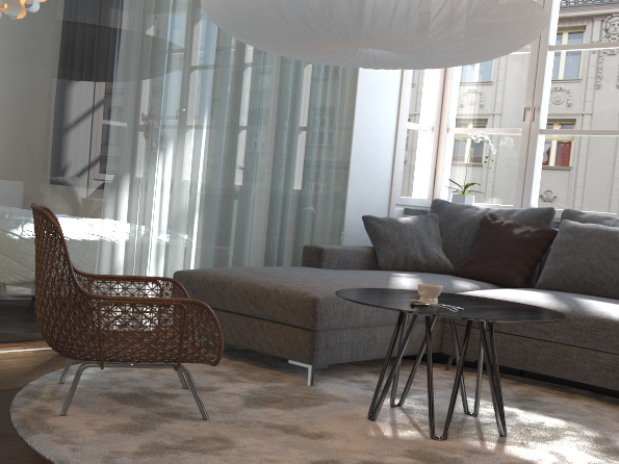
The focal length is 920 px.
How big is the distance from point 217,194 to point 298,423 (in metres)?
2.03

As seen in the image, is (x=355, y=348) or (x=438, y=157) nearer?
(x=355, y=348)

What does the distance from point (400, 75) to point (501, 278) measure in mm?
1710

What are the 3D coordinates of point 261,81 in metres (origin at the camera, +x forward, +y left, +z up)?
(5.21, 0.27, 0.84)

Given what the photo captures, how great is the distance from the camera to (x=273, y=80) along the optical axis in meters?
5.28

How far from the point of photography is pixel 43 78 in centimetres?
416

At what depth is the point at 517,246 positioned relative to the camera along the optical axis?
521 cm

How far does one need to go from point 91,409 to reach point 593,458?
1.76 metres

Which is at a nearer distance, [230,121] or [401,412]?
[401,412]

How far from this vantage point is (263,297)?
4.16 meters

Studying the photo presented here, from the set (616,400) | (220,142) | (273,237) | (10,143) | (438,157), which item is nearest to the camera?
(10,143)

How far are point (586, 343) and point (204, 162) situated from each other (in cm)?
214

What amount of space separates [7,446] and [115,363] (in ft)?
1.74

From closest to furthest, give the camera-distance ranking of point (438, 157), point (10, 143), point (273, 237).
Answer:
point (10, 143), point (273, 237), point (438, 157)

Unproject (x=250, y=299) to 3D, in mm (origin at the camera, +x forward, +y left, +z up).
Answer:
(4207, 273, -308)

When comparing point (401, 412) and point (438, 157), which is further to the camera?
point (438, 157)

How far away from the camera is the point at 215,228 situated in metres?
5.04

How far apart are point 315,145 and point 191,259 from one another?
3.81ft

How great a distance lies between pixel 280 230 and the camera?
5.44m

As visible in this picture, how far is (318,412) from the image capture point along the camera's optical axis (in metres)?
3.49

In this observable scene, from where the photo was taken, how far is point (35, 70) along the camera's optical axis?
4123 mm

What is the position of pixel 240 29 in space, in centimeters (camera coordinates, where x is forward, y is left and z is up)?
(388, 29, 84)

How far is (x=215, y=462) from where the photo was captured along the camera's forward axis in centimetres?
273
